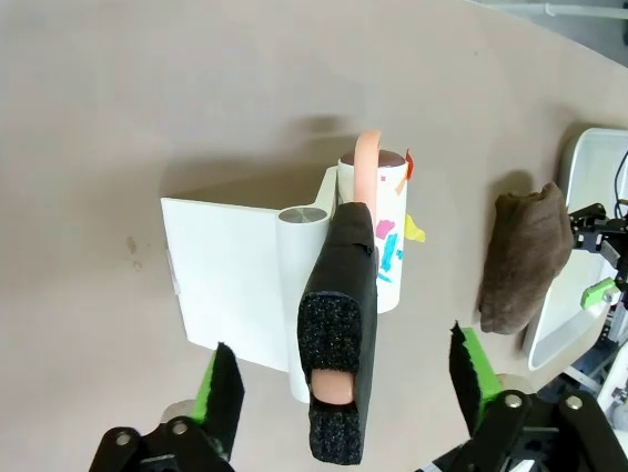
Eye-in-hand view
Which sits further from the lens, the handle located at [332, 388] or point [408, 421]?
Point [408, 421]

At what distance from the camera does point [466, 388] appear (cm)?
About 11.8 centimetres

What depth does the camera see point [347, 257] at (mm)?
About 133 millimetres

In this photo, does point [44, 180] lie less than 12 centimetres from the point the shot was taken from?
No

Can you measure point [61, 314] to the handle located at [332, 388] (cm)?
About 19.3 centimetres

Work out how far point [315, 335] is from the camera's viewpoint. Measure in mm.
About 115 millimetres

